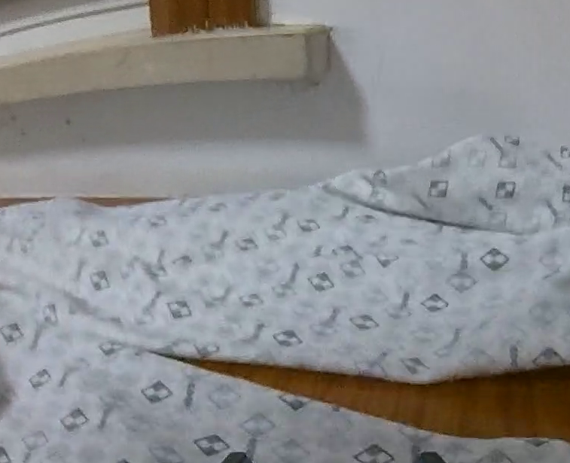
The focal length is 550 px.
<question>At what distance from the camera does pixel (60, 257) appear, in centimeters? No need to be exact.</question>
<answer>30</answer>
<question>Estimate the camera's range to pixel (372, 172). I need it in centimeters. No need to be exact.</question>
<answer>33</answer>
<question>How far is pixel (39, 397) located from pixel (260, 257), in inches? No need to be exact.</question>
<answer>5</answer>
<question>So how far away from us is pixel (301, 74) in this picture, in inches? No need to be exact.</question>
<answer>12</answer>
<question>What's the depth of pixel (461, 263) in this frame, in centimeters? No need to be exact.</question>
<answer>26</answer>
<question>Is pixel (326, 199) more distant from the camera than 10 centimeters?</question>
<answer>Yes</answer>
